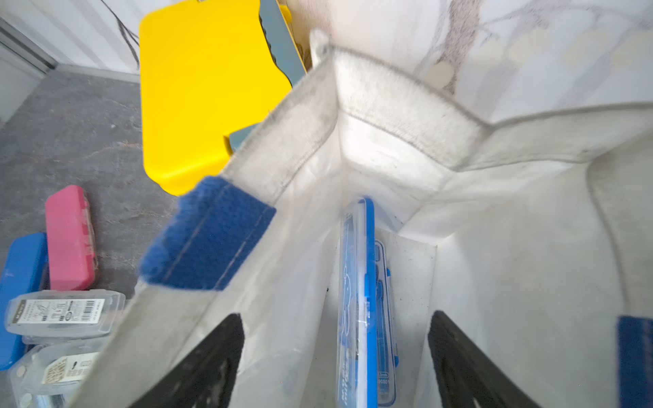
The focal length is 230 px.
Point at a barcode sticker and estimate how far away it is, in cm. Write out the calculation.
Position in the image: (71, 367)
Edge pixels: (68, 355), (72, 380)
Apparent size = √((72 - 68)² + (380 - 355)²) = 25 px
Real size ≈ 2.7 cm
Depth = focal length · real size / apparent size = 230 · 2.7 / 25 = 24.8 cm
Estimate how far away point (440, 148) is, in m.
0.100
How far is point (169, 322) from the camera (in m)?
0.086
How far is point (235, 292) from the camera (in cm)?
10.9
